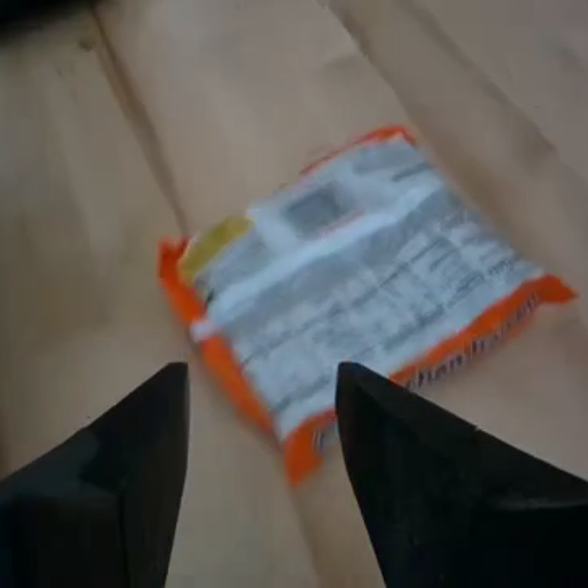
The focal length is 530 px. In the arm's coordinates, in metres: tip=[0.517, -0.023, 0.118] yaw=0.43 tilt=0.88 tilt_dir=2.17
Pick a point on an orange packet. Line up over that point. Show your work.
Orange packet: at (368, 280)
Going straight down, the gripper lands at: (310, 489)
Gap right in the picture: about 0.031 m
Gap up in the picture: about 0.069 m
Picture right, in the arm's axes = (cos(yaw), sin(yaw)) = (cos(0.43), sin(0.43)) = (0.909, 0.417)
Picture up, in the arm's axes = (-sin(yaw), cos(yaw)) = (-0.417, 0.909)
Move = gap right * picture right + gap up * picture up = 0.031 * (0.909, 0.417) + 0.069 * (-0.417, 0.909) = (-0.001, 0.076) m
Target = tip + move = (0.517, -0.023) + (-0.001, 0.076) = (0.516, 0.053) m
Length of the move = sqrt((-0.001)^2 + 0.076^2) = 0.076 m
Lined up before moving (within 0.02 m)? 0.076 >= 0.02, so no
